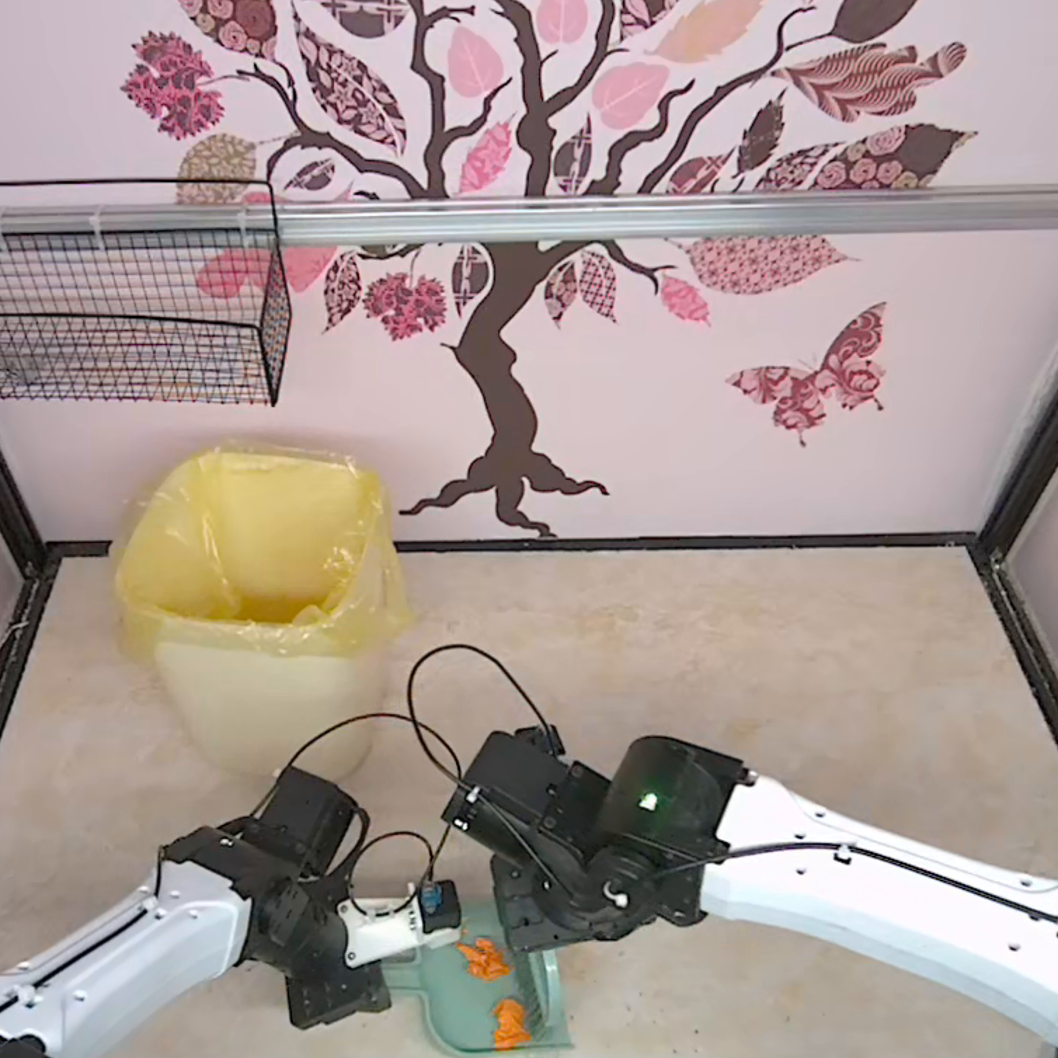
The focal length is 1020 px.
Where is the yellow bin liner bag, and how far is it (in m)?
(225, 547), 0.999 m
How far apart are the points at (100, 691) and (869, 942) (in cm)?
86.1
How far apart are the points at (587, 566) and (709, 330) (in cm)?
30.3
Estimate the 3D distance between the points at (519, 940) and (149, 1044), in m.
0.390
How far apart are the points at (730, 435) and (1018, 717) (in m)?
0.435
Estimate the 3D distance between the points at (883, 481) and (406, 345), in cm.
59.3
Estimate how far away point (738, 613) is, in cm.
117.4
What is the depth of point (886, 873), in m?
0.475
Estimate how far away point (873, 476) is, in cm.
121.5
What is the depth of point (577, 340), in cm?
108.0
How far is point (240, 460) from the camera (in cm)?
94.1
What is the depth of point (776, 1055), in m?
0.864
